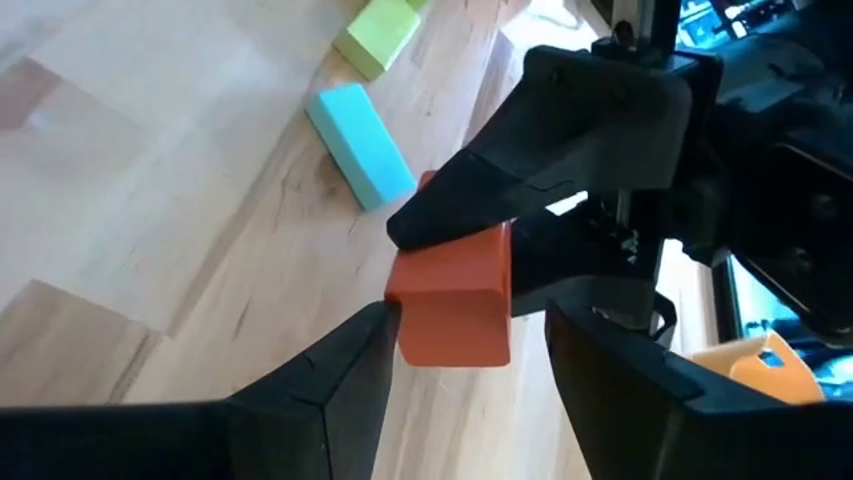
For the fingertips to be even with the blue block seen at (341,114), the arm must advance 11.6 cm.
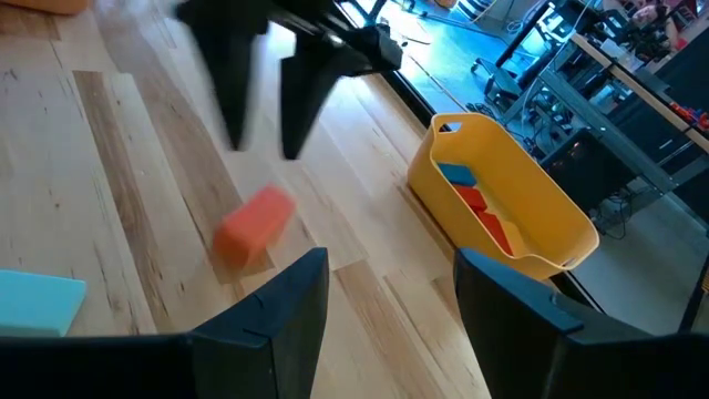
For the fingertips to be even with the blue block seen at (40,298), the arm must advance 5.8 cm.
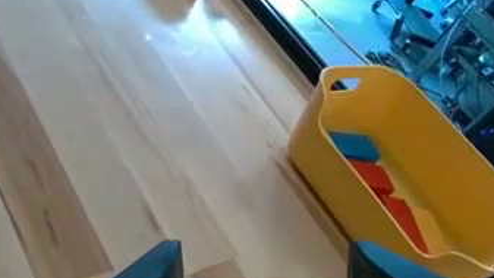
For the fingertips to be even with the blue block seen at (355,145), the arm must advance 34.9 cm.
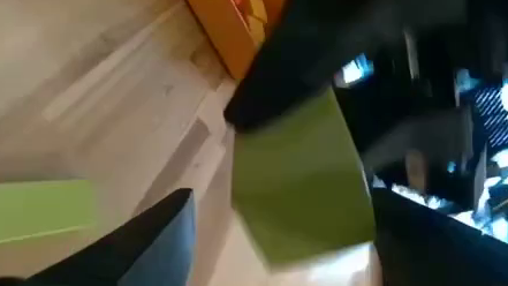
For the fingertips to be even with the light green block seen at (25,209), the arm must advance 7.6 cm.
